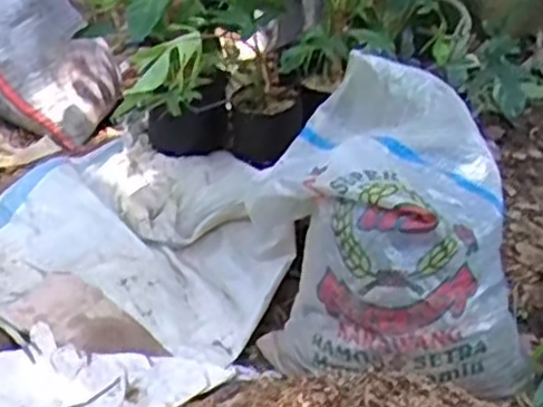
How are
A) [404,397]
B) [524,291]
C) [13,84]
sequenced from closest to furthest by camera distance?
[404,397] → [524,291] → [13,84]

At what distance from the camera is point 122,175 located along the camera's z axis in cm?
164.9

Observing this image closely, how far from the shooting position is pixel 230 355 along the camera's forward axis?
136.1 cm

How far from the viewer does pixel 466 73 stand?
67.91 inches

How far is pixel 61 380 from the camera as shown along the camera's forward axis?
1198mm

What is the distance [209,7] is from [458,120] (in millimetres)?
745

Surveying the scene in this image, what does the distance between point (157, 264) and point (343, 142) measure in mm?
421

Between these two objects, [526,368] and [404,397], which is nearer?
[404,397]

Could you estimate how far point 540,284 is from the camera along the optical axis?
4.933 ft

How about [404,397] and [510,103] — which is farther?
[510,103]

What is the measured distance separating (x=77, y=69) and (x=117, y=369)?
860mm

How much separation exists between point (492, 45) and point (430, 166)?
1.754 feet

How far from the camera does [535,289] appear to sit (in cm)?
149.5

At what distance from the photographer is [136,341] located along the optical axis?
1.332 metres

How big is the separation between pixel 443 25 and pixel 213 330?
0.809 metres

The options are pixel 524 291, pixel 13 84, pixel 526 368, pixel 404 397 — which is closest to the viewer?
pixel 404 397

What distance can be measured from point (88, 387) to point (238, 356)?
274 millimetres

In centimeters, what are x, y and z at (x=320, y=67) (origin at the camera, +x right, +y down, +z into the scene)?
(10.2, -28.2, 163.6)

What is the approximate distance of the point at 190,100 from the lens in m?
1.436

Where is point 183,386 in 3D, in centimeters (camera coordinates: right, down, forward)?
(-13.6, 28.3, 122.5)

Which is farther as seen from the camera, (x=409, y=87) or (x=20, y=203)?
(x=20, y=203)

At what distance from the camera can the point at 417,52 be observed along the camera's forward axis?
172.2 centimetres

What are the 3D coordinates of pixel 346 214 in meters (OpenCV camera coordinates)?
(0.115, 0.017, 1.213)
